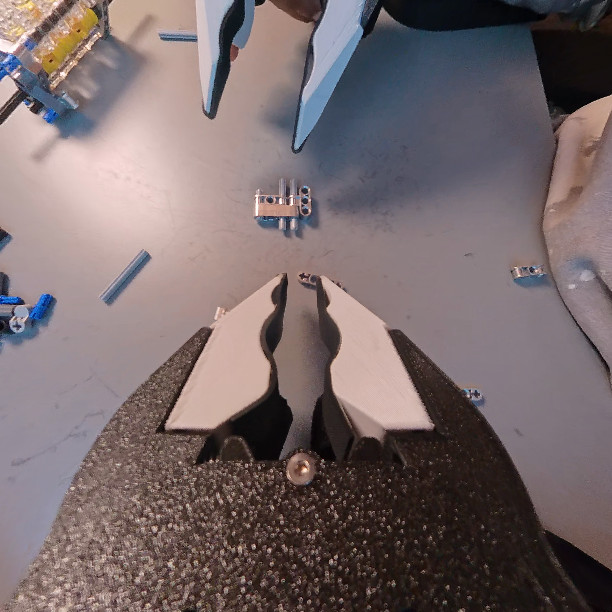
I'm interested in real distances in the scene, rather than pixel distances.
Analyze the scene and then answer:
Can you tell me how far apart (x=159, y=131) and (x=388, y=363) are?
0.227m

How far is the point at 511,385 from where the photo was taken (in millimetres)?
169

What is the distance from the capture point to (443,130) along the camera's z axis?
21.1cm

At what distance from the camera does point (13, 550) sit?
0.130m

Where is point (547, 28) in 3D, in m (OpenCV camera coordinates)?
(0.273, -0.314, 0.290)

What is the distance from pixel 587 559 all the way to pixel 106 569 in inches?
9.47

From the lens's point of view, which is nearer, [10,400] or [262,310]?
[262,310]

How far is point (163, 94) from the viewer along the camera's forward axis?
197 millimetres

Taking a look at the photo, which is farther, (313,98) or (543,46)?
(543,46)

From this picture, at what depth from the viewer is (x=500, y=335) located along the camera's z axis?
177 mm

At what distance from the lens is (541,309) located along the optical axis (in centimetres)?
18.3

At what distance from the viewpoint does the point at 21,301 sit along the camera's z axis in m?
0.156

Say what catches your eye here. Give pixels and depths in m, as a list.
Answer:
- grey table (414, 165): 0.202 m
- short grey beam (306, 276): 0.174 m

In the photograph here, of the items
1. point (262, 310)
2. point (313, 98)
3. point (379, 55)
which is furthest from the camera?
point (379, 55)

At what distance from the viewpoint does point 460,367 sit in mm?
170

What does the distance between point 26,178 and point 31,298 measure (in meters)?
0.086

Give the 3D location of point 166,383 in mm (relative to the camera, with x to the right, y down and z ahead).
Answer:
(-40, 22, 74)

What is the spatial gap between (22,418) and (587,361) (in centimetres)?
35.4
